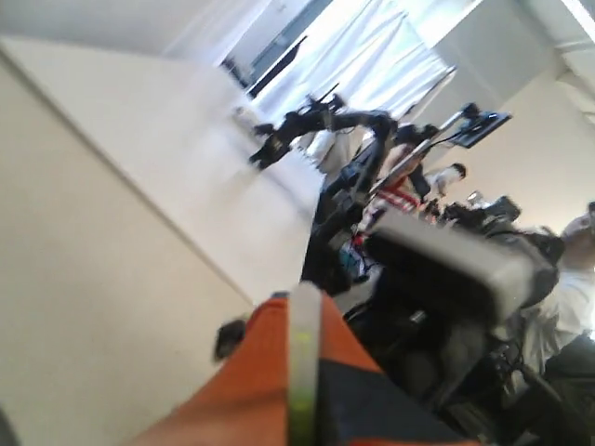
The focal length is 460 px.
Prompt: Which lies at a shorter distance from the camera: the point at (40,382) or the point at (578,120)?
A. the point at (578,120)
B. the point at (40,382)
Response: B

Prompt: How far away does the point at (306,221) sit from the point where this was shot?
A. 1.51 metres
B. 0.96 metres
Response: A

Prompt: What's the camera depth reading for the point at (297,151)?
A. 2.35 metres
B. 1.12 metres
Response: A

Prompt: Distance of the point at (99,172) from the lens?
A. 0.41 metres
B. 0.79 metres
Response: B

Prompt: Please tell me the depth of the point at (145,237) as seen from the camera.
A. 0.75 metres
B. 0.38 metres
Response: A

